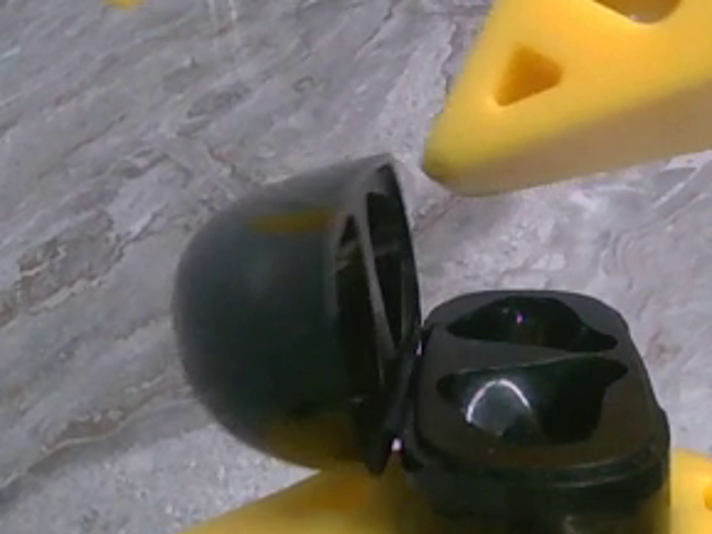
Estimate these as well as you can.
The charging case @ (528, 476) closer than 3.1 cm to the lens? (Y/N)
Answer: N
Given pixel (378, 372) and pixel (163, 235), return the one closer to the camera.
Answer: For pixel (378, 372) versus pixel (163, 235), closer to the camera is pixel (378, 372).
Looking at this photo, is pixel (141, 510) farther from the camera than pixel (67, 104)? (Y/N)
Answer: N
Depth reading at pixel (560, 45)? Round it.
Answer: The image puts pixel (560, 45) at a depth of 8 cm.
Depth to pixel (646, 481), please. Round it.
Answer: The depth of pixel (646, 481) is 7 cm.
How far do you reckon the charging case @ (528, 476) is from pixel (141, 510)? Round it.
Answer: The real-world distance between the charging case @ (528, 476) and pixel (141, 510) is approximately 36 cm.
